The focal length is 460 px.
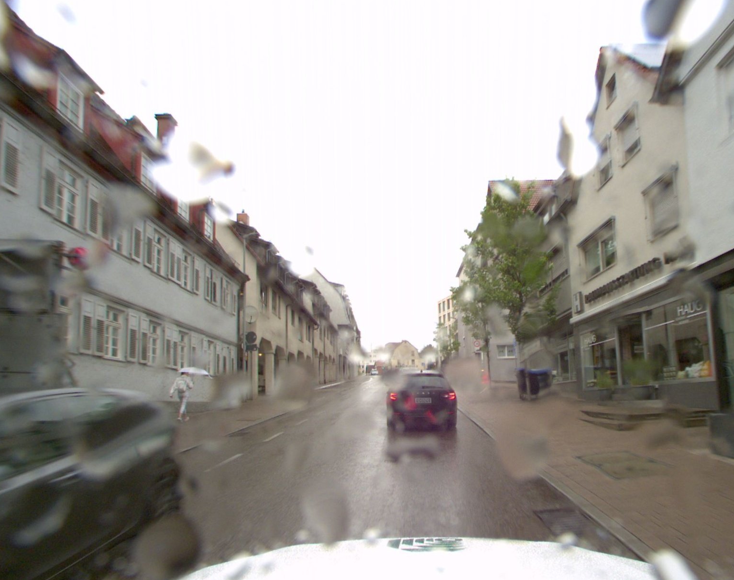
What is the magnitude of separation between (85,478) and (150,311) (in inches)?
502

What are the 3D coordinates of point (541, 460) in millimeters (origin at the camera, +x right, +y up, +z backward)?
(2722, -2594, -6679)

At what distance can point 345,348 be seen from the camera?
64.0 meters

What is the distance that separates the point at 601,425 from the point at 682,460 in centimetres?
428

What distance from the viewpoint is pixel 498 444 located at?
337 inches

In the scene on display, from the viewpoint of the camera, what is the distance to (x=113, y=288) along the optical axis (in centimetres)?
1343

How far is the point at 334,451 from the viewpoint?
27.0 ft

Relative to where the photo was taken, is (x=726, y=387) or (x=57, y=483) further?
(x=726, y=387)

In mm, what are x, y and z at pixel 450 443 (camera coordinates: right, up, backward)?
(1870, -3359, -9818)

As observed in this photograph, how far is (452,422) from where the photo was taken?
10.5 meters

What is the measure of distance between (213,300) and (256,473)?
47.1 ft

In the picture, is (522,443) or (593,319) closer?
(522,443)

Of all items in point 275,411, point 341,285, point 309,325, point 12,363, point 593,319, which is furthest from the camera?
point 341,285

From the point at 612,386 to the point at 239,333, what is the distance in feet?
53.7

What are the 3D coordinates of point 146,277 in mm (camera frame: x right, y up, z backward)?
(-6591, 263, -15108)

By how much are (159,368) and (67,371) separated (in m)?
8.74

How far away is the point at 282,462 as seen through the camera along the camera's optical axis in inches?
300

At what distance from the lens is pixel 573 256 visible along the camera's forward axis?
1761cm

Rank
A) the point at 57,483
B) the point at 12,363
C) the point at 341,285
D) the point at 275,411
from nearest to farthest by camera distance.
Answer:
the point at 57,483
the point at 12,363
the point at 275,411
the point at 341,285

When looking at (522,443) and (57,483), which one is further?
(522,443)

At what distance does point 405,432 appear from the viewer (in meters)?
10.4

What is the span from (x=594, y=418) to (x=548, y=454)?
454cm

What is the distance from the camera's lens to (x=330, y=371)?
186 ft
